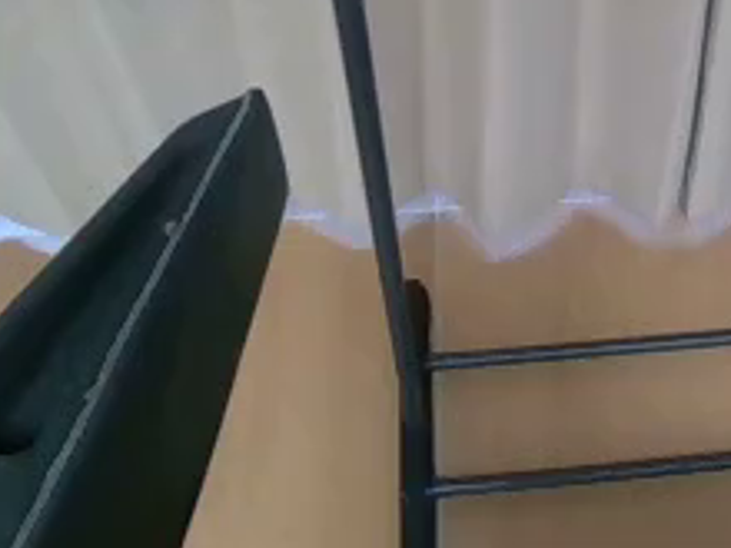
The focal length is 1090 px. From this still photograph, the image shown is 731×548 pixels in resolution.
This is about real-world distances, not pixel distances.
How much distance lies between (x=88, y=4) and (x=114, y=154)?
24.7cm

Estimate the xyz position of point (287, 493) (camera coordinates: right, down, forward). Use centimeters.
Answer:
(-7.7, 23.9, 128.2)

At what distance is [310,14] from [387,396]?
0.455 metres

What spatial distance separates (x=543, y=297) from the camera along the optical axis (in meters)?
1.391

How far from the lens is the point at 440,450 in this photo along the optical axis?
50.39 inches

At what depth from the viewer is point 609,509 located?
119.8 centimetres

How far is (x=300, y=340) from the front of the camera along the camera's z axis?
4.632 ft

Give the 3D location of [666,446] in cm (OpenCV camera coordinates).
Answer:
(34.4, 19.9, 123.1)

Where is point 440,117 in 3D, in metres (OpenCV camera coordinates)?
(0.094, -0.194, 1.345)

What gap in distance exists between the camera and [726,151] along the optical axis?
50.81 inches

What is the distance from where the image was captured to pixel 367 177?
926 millimetres

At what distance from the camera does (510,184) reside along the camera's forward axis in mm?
1360

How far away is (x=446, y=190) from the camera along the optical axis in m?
1.452

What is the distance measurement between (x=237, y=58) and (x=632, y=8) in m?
0.469

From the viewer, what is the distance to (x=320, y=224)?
1.506 m

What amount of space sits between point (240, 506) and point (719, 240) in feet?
2.227

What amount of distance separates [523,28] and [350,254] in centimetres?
43.6
